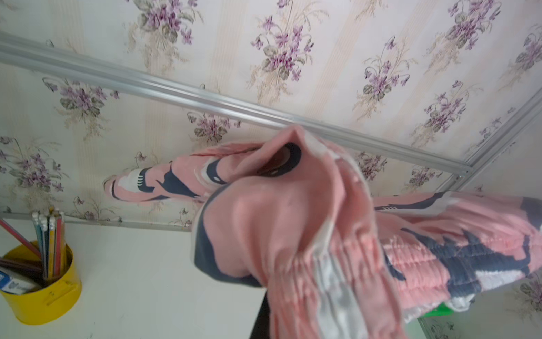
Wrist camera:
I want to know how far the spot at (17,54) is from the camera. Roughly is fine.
40 centimeters

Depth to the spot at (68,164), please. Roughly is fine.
53 centimeters

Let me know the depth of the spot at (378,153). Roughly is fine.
62 centimeters

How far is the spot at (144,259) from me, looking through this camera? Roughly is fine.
60 centimeters

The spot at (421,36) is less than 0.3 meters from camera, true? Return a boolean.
False

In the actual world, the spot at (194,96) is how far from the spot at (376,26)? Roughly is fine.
38 centimeters

